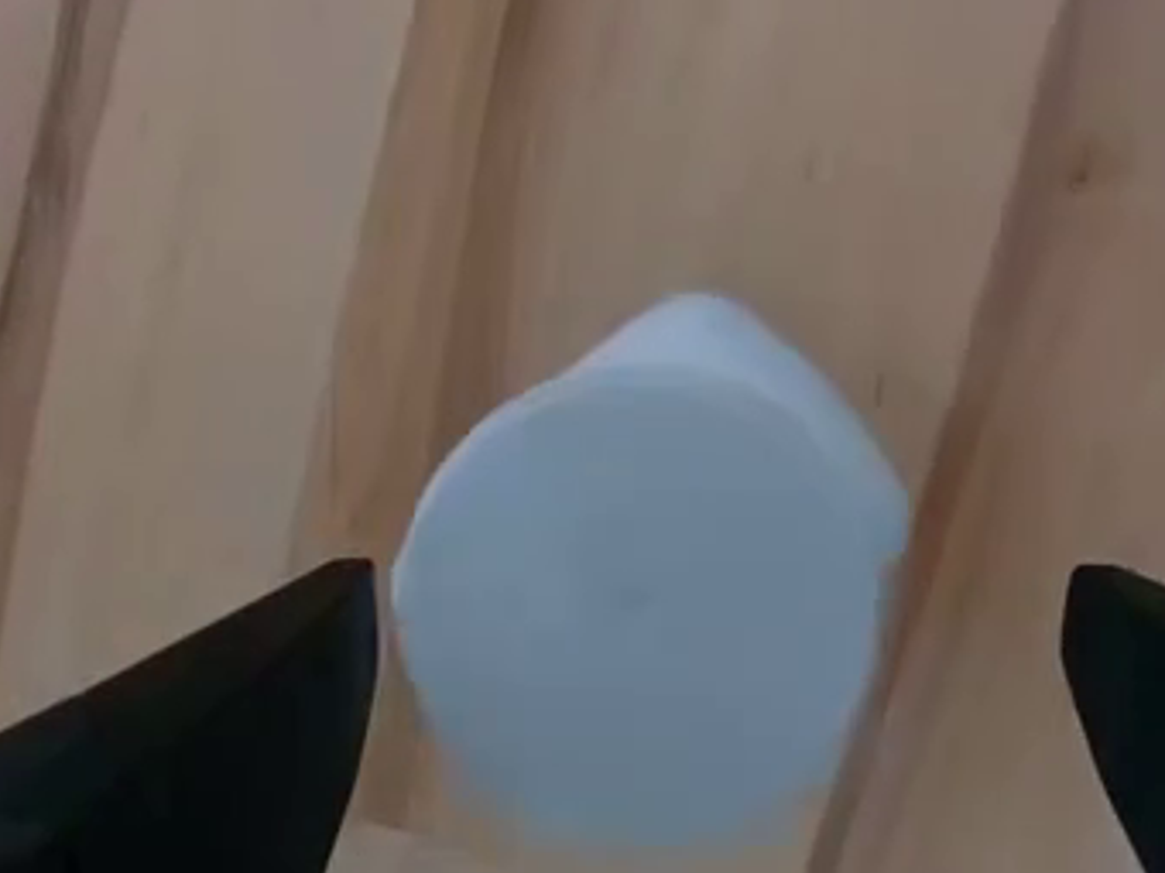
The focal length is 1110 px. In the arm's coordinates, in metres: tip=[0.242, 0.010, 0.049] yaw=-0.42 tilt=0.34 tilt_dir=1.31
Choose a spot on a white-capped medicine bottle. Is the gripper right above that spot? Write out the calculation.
White-capped medicine bottle: at (649, 576)
Spot straight below the gripper: (744, 624)
Gap right in the picture: about -0.008 m
Gap up in the picture: about 0.007 m
Picture right, in the arm's axes = (cos(yaw), sin(yaw)) = (cos(-0.42), sin(-0.42)) = (0.913, -0.408)
Picture up, in the arm's axes = (-sin(yaw), cos(yaw)) = (0.408, 0.913)
Move = gap right * picture right + gap up * picture up = -0.008 * (0.913, -0.408) + 0.007 * (0.408, 0.913) = (-0.004, 0.010) m
New position = tip + move = (0.242, 0.010) + (-0.004, 0.010) = (0.238, 0.020) m
Length of the move = sqrt((-0.004)^2 + 0.010^2) = 0.011 m
Lined up (within 0.02 m)? 0.011 < 0.02, so yes
